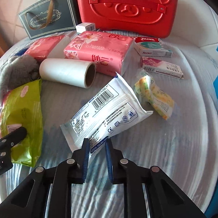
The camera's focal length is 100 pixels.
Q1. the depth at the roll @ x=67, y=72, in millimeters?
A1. 146

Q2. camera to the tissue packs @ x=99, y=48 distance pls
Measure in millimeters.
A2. 147

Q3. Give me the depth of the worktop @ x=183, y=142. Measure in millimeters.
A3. 133

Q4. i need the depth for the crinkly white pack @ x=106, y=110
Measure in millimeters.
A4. 116

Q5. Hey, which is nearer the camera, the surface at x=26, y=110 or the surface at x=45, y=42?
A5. surface at x=26, y=110

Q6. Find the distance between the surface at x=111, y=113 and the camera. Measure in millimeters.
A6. 112

